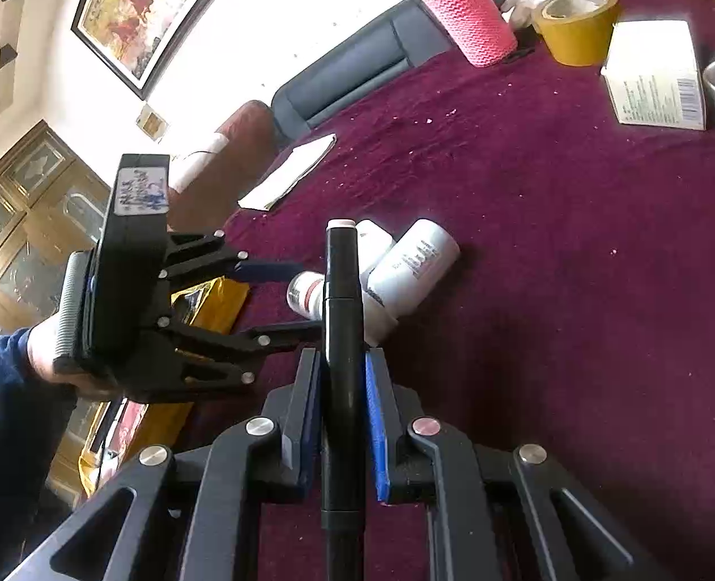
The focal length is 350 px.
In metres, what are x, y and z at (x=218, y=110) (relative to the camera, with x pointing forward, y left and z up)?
(1.892, 0.883, 1.147)

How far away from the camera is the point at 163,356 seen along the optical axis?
0.165 metres

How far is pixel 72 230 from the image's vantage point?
2.384m

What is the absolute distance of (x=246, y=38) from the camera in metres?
1.453

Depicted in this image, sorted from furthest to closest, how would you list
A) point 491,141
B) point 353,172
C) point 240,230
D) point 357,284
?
point 240,230 → point 353,172 → point 491,141 → point 357,284

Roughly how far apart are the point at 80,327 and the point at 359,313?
15.1 cm

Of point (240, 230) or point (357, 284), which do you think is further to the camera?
point (240, 230)

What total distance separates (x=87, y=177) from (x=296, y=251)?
11.432ft

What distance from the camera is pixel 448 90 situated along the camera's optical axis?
0.381 metres

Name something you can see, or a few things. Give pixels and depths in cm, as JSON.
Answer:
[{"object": "yellow box", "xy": [210, 305], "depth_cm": 35.0}, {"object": "black marker", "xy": [341, 353], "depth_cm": 11.6}, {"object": "small white bottle", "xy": [302, 290], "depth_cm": 23.5}]

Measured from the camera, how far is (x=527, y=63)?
0.978 ft

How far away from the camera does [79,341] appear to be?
139 mm

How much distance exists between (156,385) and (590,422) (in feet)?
0.649

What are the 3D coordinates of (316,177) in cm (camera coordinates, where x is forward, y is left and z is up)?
(49.4, 5.9, 16.7)

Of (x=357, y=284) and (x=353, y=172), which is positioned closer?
(x=357, y=284)

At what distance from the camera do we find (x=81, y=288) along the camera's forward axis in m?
0.157

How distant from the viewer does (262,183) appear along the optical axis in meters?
0.672

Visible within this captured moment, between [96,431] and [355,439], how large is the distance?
0.454 metres
